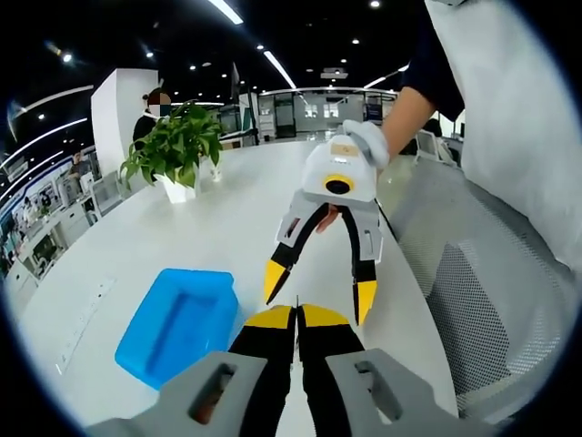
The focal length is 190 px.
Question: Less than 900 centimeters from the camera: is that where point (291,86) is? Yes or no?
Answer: Yes.

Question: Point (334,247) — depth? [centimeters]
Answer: Roughly 33.4 centimeters.

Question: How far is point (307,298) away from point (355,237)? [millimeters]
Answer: Roughly 108 millimeters.

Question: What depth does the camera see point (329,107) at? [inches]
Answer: Roughly 197.1 inches.

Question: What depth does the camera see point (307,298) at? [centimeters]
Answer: Roughly 24.3 centimeters.

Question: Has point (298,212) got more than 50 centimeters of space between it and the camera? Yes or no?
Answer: No.

